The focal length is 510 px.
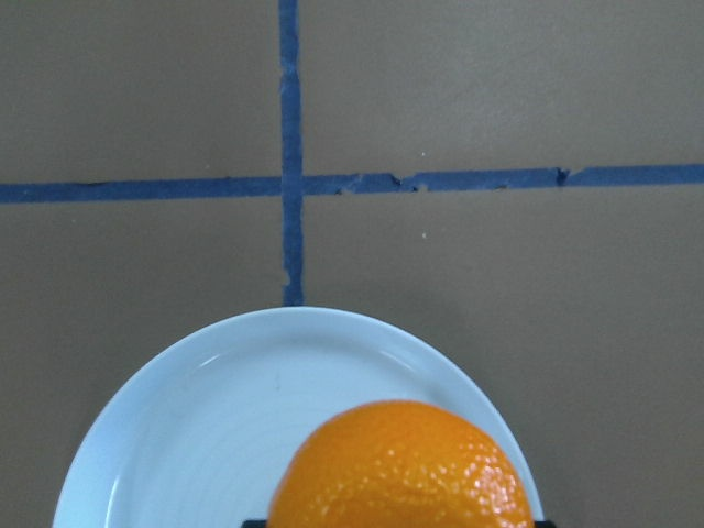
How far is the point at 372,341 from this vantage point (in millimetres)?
220

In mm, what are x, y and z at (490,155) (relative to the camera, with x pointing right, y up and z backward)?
(65, 51, -241)

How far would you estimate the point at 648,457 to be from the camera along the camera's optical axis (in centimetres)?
22.1

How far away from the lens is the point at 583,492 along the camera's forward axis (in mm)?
219

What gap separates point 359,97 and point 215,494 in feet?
0.631

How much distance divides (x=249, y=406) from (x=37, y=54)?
202mm

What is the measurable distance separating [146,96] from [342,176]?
10.3 cm

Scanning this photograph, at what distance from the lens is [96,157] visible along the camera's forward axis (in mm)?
239

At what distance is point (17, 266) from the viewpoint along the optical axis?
232 mm

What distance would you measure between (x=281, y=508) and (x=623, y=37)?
26.1 centimetres

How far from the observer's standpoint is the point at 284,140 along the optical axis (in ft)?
0.798

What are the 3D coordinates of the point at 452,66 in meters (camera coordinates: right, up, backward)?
(0.049, 0.096, -0.249)

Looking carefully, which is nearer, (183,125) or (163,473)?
(163,473)

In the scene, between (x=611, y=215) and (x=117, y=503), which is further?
(x=611, y=215)

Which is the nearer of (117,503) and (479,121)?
(117,503)

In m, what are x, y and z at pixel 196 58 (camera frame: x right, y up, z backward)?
(-0.077, 0.100, -0.250)

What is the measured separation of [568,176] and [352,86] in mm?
112

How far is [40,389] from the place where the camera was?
0.223m

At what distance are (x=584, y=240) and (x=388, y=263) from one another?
0.298 feet

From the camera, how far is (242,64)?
0.249m

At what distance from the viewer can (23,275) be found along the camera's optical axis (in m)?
0.231
